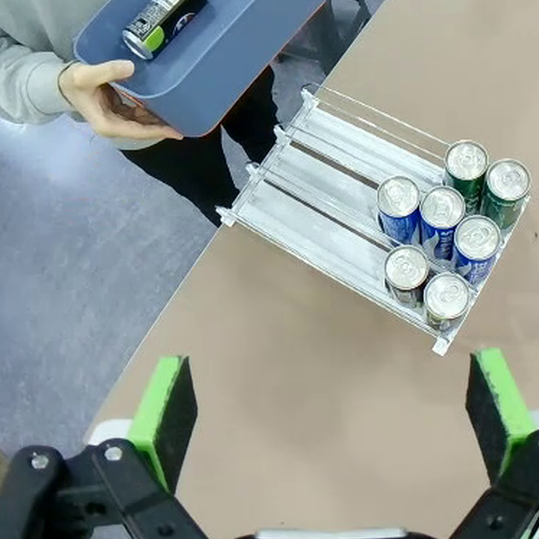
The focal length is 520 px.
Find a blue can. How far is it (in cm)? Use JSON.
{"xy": [398, 193], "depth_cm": 59.2}
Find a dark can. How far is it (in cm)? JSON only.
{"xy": [177, 3], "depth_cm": 58.2}
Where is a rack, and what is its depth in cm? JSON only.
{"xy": [309, 196], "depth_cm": 75.8}
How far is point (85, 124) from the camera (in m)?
2.07
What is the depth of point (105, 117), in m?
0.53
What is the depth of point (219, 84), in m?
0.55
